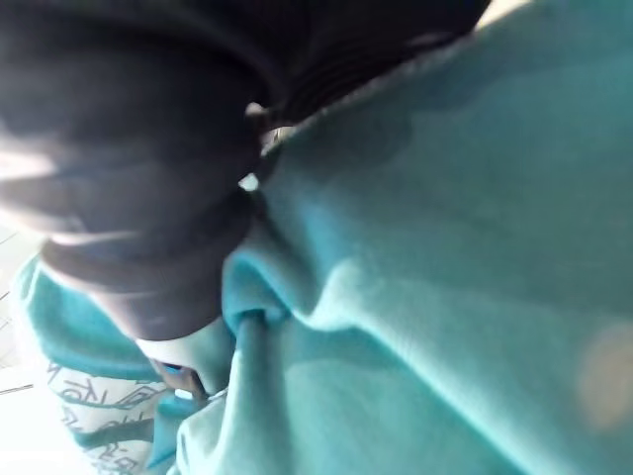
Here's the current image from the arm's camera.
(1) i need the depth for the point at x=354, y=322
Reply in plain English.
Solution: The camera is 60 mm from the point at x=354, y=322.
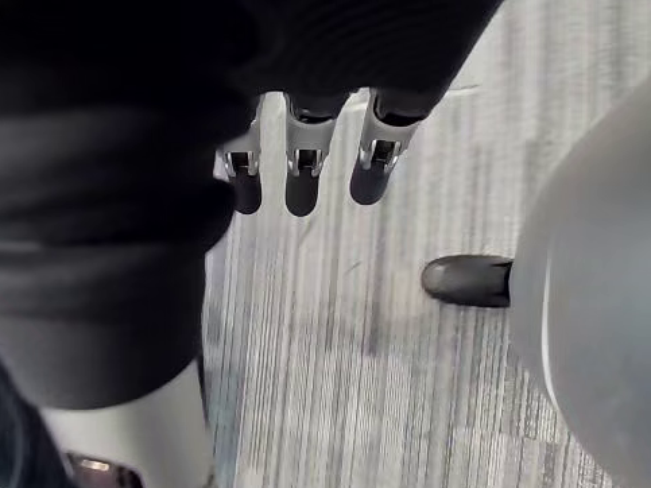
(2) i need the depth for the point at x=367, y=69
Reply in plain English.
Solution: The camera is 68 mm from the point at x=367, y=69.
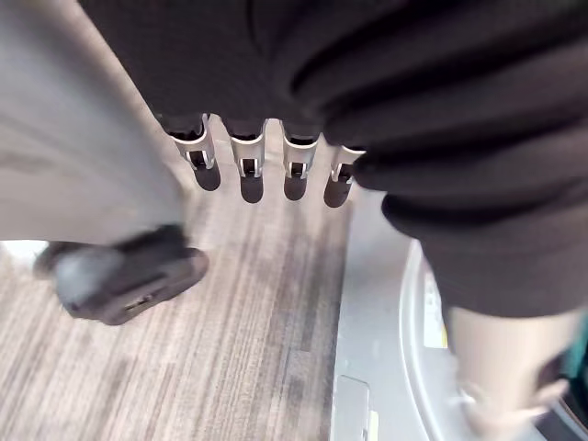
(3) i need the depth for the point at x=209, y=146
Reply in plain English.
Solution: The camera is 141 mm from the point at x=209, y=146.
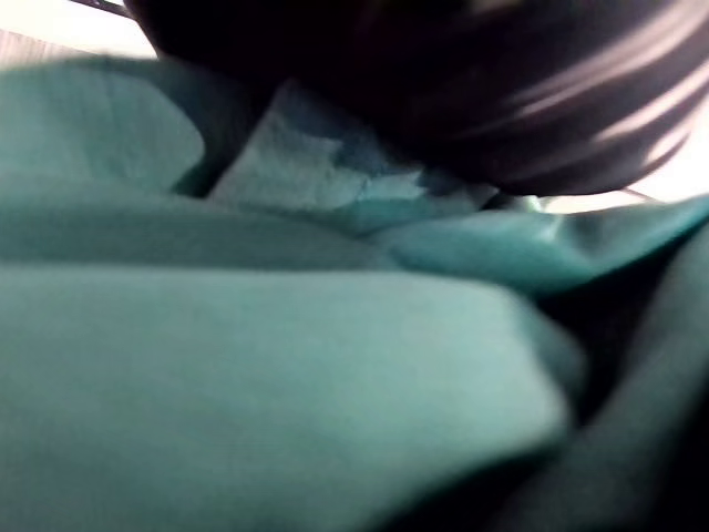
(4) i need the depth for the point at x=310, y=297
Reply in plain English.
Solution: The camera is 35 mm from the point at x=310, y=297.
